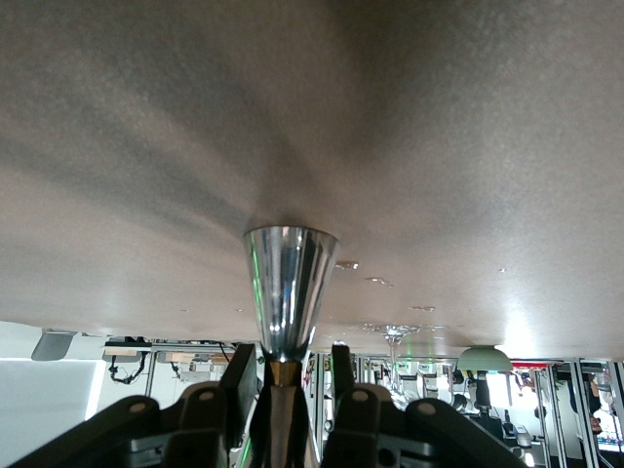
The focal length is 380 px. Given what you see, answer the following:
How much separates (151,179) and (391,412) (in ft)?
0.329

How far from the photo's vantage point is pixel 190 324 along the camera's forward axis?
0.547 meters

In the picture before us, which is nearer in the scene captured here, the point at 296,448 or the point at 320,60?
the point at 320,60

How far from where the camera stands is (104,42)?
0.060 meters

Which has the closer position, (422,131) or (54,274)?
(422,131)

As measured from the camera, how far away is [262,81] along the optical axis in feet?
0.224

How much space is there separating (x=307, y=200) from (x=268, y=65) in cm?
5.7

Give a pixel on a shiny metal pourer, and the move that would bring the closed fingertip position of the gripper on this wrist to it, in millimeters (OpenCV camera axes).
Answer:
(289, 289), offset (0, -43, -18)

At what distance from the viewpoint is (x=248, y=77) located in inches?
2.65

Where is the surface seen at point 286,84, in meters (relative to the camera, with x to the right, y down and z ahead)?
(-0.005, -0.028, 0.069)

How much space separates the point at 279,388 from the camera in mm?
140

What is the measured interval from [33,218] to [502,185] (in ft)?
0.530

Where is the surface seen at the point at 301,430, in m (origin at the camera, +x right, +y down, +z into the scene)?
(-0.005, 0.069, 0.135)

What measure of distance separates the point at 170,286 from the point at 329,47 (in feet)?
0.787

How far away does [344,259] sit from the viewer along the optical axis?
0.186m

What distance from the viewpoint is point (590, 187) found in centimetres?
10.4

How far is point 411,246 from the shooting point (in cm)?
16.1

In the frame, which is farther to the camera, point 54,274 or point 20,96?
point 54,274
